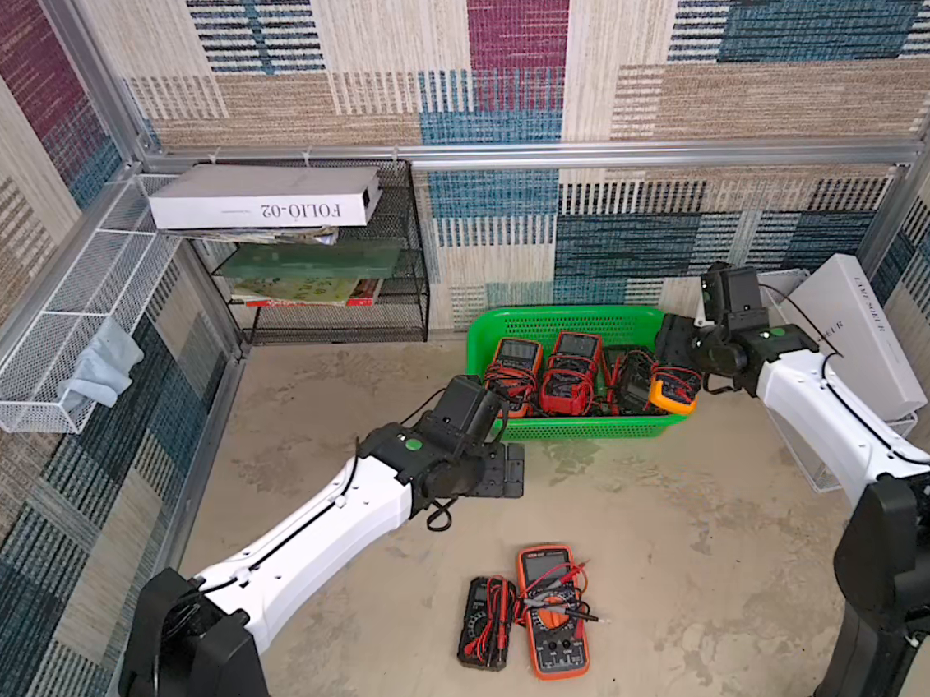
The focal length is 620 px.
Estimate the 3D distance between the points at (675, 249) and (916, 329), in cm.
41.3
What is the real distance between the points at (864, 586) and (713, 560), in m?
0.415
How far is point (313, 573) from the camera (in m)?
0.488
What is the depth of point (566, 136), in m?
0.958
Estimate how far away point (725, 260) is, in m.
1.161
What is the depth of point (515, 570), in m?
0.884
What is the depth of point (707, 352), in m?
0.774
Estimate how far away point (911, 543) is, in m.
0.501
